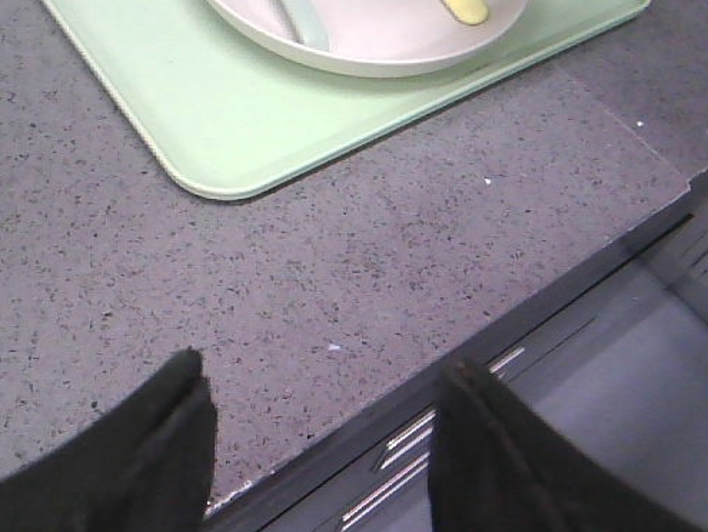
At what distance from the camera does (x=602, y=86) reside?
0.44 meters

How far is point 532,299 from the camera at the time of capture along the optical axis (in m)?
0.36

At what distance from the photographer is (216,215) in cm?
34.7

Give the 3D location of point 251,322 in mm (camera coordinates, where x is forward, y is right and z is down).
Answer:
(319, -47, 26)

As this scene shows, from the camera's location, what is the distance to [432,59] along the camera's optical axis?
0.39 m

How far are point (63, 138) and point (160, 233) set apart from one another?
0.08m

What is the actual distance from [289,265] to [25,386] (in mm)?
125

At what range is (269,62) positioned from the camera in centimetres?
40.6

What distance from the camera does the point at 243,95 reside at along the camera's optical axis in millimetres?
388

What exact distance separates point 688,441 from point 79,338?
954 mm

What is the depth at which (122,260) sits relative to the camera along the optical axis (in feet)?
1.07

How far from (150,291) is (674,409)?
930 millimetres

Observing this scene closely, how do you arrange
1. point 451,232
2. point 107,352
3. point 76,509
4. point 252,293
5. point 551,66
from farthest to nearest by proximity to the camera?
point 551,66
point 451,232
point 252,293
point 107,352
point 76,509

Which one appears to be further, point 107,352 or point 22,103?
point 22,103

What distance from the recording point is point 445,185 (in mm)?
381

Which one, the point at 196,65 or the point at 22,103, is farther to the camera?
the point at 196,65

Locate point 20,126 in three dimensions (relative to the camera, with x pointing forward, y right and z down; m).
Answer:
(0.357, -0.171, -0.072)

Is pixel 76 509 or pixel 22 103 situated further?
pixel 22 103

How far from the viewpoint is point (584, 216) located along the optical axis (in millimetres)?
385

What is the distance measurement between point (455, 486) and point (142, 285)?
0.785 feet

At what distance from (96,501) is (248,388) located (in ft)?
0.76

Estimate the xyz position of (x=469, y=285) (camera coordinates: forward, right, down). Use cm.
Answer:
(34.9, 5.7, 0.9)

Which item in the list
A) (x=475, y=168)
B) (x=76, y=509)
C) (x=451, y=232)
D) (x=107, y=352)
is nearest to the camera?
(x=76, y=509)
